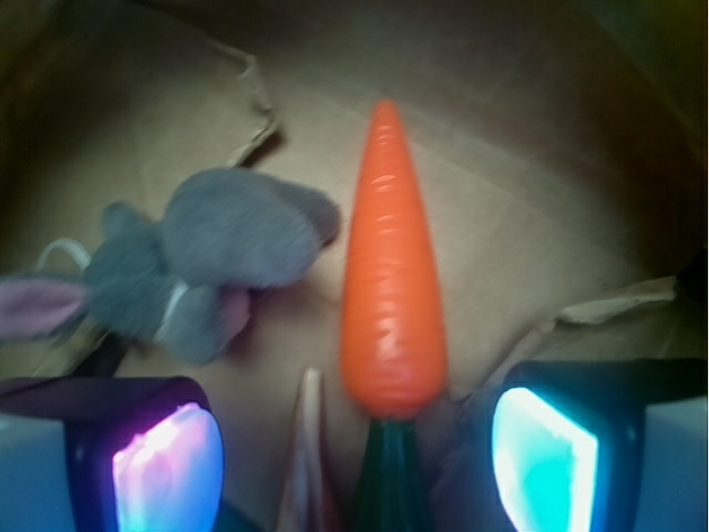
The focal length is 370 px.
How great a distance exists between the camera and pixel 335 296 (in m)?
0.12

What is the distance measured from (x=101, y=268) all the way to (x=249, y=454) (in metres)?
0.07

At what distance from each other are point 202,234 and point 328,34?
91 millimetres

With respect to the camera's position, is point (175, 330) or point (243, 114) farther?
point (243, 114)

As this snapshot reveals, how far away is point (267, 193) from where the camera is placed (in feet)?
0.26

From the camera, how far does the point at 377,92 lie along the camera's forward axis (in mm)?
127

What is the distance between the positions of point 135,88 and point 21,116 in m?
0.05

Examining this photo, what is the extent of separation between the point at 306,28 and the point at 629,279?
0.452 ft

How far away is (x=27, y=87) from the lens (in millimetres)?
134

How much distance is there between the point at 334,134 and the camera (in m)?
0.13

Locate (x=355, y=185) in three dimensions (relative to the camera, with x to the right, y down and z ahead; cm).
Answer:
(0.6, -3.0, 12.6)

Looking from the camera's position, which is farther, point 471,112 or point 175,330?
point 471,112

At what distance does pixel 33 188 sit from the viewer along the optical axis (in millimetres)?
131

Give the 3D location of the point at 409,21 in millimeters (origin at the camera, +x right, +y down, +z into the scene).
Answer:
(23, -80, 112)

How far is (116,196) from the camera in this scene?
0.421 ft

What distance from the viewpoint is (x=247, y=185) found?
8.2cm

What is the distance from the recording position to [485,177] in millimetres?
123

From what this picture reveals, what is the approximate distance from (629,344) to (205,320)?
12.4cm

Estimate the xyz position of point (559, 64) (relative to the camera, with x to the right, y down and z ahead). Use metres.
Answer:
(0.066, -0.061, 0.101)

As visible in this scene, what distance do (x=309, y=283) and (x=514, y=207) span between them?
7.3 centimetres
